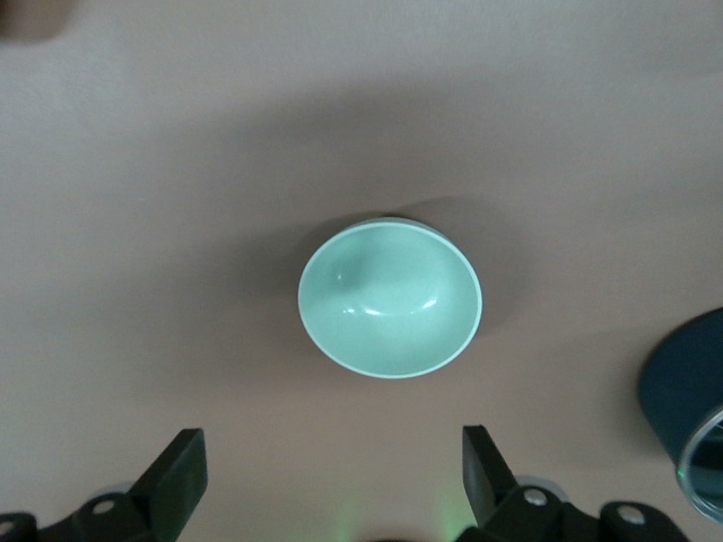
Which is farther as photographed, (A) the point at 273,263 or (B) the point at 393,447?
(B) the point at 393,447

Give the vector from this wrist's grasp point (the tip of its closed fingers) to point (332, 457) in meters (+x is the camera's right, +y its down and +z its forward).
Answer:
(-0.024, 0.146, 0.320)

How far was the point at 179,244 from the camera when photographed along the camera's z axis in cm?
37.8

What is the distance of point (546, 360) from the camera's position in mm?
393

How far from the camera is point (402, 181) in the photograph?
0.332 m

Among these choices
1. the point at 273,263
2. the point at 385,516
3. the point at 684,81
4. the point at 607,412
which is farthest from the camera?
the point at 385,516

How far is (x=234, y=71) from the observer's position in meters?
0.307

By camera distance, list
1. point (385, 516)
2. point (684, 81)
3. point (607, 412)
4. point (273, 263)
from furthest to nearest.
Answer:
1. point (385, 516)
2. point (607, 412)
3. point (273, 263)
4. point (684, 81)

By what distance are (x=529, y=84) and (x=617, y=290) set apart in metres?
0.181

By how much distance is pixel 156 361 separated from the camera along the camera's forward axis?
446 millimetres

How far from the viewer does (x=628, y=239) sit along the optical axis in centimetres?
33.3

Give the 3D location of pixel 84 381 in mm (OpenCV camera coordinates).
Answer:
(-304, 118, 470)

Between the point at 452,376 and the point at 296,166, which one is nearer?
the point at 296,166

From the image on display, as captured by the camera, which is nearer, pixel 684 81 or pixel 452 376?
pixel 684 81

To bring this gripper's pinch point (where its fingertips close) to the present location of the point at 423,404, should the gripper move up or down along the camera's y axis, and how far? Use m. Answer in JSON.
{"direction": "down", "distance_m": 0.071}

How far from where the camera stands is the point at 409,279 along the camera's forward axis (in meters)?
0.369

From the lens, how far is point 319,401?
447 mm

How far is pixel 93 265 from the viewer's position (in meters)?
0.398

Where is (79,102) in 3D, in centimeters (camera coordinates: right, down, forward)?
(-21.7, -13.0, 32.9)

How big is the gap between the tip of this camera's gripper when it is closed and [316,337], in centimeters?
18.5

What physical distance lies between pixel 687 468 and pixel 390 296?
10.12 inches

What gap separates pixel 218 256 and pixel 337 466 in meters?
0.275

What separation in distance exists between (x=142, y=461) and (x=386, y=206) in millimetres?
438

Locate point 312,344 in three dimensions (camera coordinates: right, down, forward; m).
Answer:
(-0.049, 0.068, 0.414)

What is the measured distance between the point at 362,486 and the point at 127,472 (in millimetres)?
293

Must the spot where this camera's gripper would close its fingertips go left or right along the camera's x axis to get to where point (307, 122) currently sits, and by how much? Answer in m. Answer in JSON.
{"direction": "left", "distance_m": 0.030}

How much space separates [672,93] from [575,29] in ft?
0.256
